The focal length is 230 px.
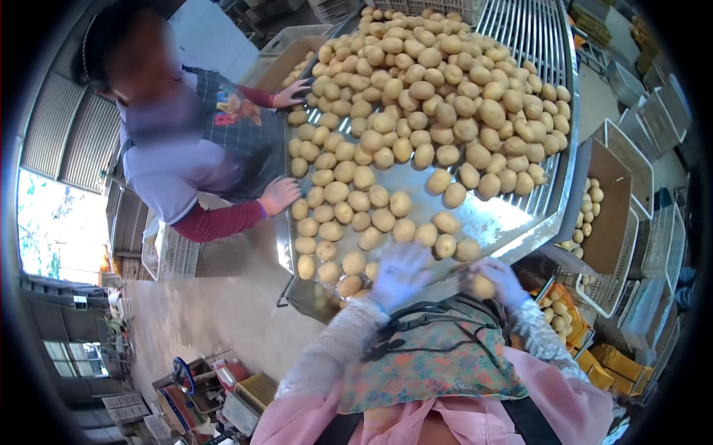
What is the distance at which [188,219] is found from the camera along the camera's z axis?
1.476 feet

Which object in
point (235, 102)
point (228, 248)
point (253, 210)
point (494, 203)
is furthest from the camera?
point (228, 248)

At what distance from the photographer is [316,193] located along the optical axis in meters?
0.651

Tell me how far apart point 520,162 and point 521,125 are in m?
0.099

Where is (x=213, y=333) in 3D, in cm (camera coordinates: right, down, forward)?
(-135.2, 111.1, 164.5)

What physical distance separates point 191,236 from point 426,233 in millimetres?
592

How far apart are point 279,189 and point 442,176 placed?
45.6cm

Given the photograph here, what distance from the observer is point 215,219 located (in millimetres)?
513

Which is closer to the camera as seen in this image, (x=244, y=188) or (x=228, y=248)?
(x=244, y=188)

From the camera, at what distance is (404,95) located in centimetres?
54.9

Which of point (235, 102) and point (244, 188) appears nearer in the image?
point (235, 102)

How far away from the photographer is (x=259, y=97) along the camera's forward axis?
2.257ft

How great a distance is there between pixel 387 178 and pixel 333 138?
0.675 ft

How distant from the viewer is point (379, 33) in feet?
1.942

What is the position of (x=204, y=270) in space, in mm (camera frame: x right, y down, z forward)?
(-1047, 373, 1287)

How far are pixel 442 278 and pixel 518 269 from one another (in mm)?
964

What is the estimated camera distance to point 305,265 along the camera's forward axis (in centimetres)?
64.1

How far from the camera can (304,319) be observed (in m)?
1.390

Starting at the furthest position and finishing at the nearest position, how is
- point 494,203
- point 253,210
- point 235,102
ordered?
point 253,210
point 494,203
point 235,102

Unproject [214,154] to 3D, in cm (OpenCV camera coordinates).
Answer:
(-32.4, -14.3, 43.7)

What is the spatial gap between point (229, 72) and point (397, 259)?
1571 mm

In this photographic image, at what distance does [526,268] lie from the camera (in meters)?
1.033
